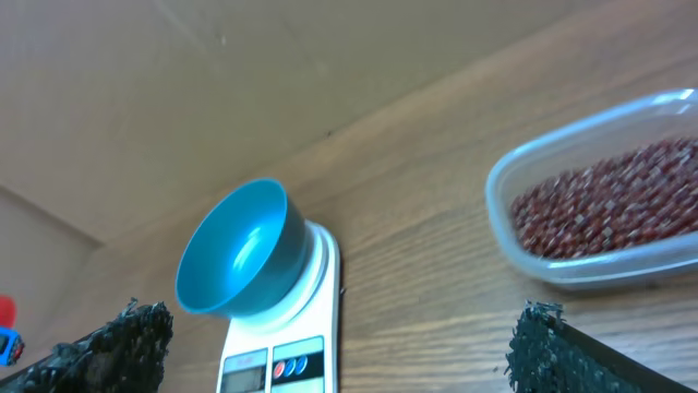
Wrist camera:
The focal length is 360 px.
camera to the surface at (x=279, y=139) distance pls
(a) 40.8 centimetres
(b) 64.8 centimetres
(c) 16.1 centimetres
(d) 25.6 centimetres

b

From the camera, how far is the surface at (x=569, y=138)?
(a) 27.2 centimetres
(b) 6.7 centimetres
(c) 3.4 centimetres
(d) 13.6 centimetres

a

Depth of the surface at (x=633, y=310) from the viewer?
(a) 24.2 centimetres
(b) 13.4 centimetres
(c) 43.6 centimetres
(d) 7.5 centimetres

a

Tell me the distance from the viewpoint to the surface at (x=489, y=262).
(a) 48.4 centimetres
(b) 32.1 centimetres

b

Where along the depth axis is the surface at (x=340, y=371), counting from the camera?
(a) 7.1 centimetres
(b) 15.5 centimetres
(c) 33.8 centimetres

c

